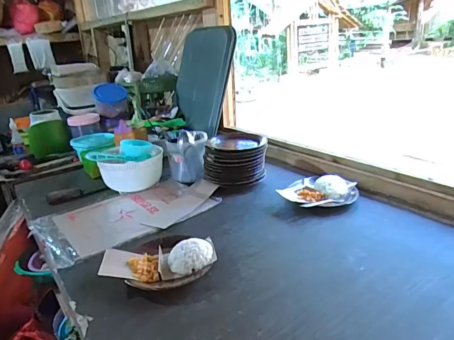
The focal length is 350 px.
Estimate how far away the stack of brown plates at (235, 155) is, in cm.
113.3
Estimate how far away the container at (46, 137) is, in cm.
152.2
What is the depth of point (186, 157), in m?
1.143
